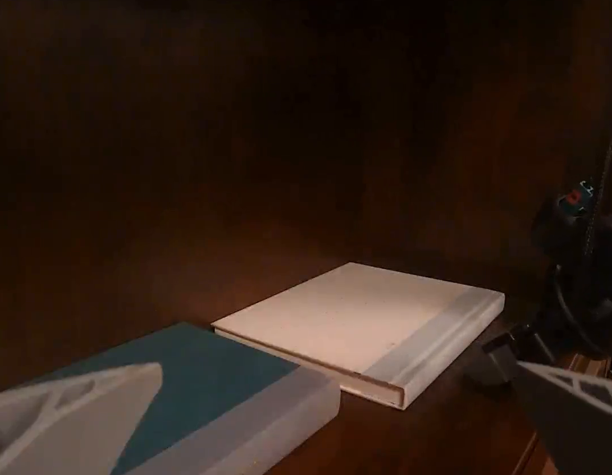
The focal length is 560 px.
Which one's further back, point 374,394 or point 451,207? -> Point 451,207 lies farther out.
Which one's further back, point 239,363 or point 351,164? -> Point 351,164 lies farther out.
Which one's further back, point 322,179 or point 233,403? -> Point 322,179 lies farther out.
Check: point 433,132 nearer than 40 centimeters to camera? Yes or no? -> No.
